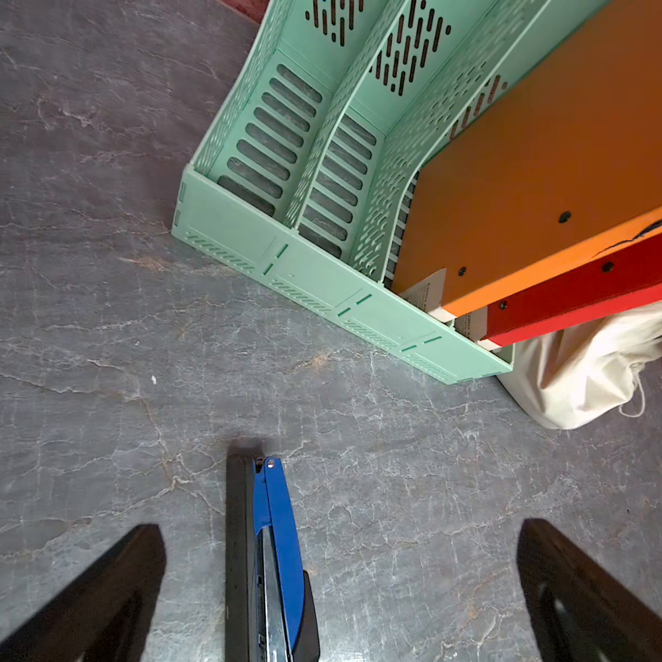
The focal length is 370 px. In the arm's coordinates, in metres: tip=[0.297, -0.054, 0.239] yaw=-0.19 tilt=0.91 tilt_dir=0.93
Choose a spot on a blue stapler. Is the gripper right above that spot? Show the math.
Blue stapler: pixel (267, 568)
Spot straight below the gripper: (196, 487)
Offset right in the image ≈ 0.051 m
Offset up in the image ≈ -0.051 m
Image right, in the arm's axes = (cos(yaw), sin(yaw)) = (cos(-0.19), sin(-0.19)) = (0.982, -0.189)
Image up, in the arm's axes = (-sin(yaw), cos(yaw)) = (0.189, 0.982)
Move = offset right × image right + offset up × image up = 0.051 × (0.982, -0.189) + (-0.051) × (0.189, 0.982) = (0.040, -0.060) m
Target = tip + move = (0.297, -0.054) + (0.040, -0.060) = (0.337, -0.114) m
Length of the move = √(0.040² + (-0.060)²) = 0.072 m
Lined up (within 0.02 m)? 0.072 ≥ 0.02, so no
